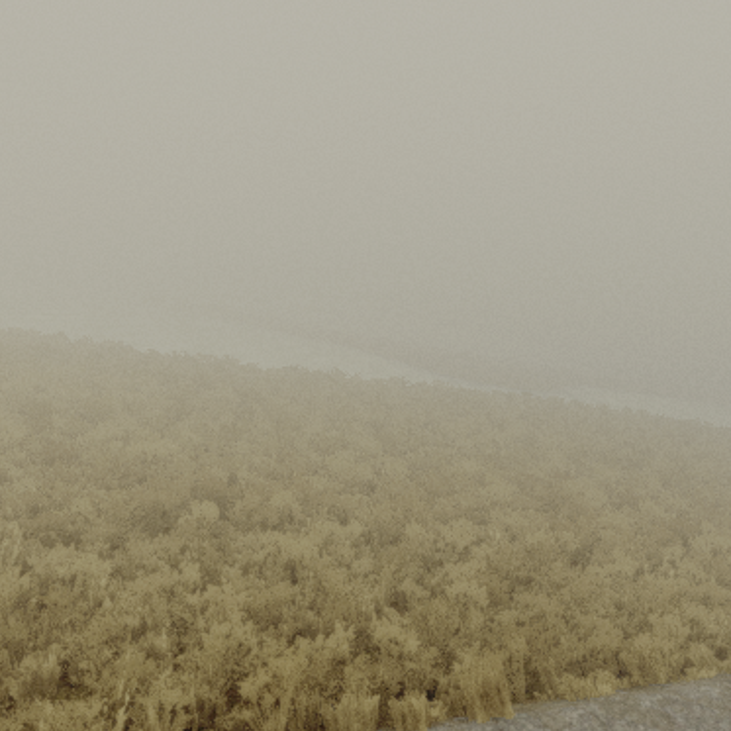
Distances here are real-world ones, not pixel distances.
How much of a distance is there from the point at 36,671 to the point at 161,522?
3.90m

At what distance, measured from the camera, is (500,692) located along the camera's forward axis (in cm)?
542

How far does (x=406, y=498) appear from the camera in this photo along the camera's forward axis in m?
11.1

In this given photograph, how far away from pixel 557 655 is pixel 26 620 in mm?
5213

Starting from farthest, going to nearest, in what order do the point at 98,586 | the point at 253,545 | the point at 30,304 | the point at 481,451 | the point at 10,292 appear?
1. the point at 10,292
2. the point at 30,304
3. the point at 481,451
4. the point at 253,545
5. the point at 98,586

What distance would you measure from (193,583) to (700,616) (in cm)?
656

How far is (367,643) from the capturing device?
22.3ft

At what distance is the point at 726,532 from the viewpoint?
1210 centimetres

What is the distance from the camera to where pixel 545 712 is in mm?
5425

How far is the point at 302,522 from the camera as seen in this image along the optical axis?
413 inches

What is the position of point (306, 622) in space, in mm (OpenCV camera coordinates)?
(-613, 2951, 7246)

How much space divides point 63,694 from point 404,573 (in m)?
4.02

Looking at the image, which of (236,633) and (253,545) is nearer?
(236,633)

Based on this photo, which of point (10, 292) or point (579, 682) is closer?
point (579, 682)

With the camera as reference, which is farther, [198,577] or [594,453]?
[594,453]

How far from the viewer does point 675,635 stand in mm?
7101

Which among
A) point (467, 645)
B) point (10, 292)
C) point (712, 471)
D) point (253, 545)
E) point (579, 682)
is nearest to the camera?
point (579, 682)

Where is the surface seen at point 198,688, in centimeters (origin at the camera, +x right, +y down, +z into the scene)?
(-140, 285, 568)

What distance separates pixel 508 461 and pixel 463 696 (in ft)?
36.4

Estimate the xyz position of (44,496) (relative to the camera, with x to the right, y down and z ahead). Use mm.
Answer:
(-4360, 1863, 9397)

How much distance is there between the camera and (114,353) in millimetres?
25147

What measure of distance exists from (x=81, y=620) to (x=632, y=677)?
571 centimetres
